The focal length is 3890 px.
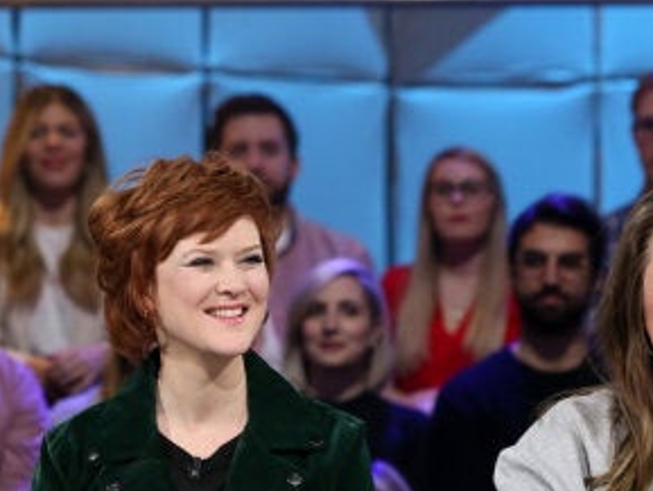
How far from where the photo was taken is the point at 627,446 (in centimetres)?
556

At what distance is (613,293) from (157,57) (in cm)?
546

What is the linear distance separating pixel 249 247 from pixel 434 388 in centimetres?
477

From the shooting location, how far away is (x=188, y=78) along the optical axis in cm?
1108

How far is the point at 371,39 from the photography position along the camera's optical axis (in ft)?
36.9

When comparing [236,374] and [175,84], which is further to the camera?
[175,84]

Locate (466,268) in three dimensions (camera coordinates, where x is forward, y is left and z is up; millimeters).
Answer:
(10492, -377, -61)

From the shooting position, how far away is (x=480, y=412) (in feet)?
32.0

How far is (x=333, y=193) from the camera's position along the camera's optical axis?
1105 cm

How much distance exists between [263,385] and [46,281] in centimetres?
483

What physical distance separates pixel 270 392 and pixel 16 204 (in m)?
4.94

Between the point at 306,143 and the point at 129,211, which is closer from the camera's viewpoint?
the point at 129,211

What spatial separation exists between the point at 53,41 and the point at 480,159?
4.26 ft

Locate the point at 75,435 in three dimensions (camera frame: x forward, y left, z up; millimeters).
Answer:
(5610, 362, -274)

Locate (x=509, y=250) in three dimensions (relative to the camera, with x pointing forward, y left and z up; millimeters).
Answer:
(10252, -482, -12)

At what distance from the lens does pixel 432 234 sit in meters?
10.6

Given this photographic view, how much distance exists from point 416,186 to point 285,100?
0.45 meters

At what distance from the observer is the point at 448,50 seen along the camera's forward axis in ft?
37.1

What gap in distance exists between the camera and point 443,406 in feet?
32.2

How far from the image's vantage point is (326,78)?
36.6ft
